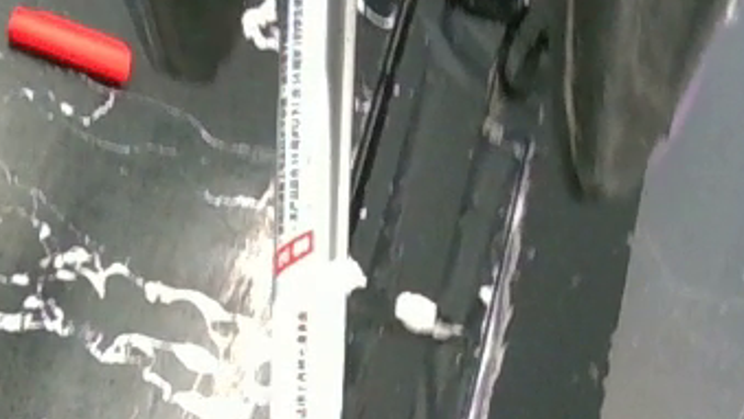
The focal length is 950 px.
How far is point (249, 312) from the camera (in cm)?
33.6
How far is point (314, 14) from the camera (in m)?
0.128
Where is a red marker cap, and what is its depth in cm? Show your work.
Location: (44, 31)
Edge pixels: (8, 21), (129, 67)
Apparent span = √((129 − 8)² + (67 − 21)²) = 129 px
Real span ≈ 4.2 cm
Distance = focal length × real span ÷ apparent span = 950 × 4.2 ÷ 129 = 30.9 cm
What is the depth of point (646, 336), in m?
0.391
